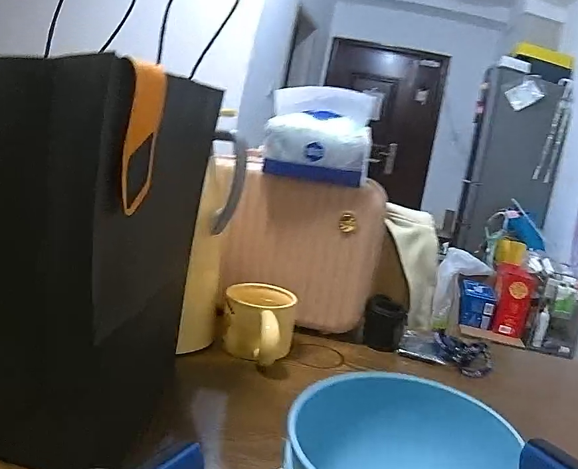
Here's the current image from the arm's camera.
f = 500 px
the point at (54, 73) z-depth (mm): 303
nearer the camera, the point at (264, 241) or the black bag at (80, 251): black bag at (80, 251)
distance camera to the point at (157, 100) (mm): 371
